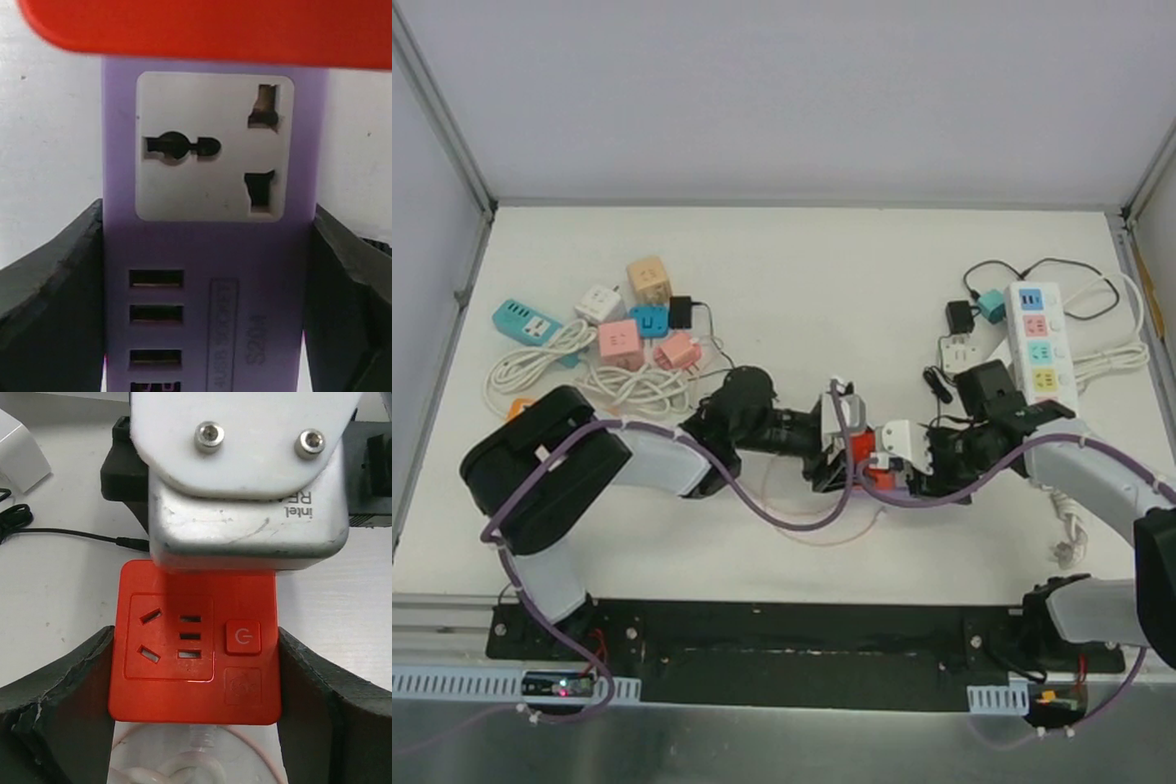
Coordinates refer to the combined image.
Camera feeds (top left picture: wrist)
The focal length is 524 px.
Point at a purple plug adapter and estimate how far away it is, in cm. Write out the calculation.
Pixel: (208, 254)
Opposite edges: (104, 246), (307, 246)
Span in the image = 307 − 104 = 203 px
True span ≈ 4.6 cm
Distance = focal length × true span ÷ span in the image = 524 × 4.6 ÷ 203 = 11.9 cm
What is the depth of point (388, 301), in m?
0.077
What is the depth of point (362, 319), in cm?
8.3
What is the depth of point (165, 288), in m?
0.119
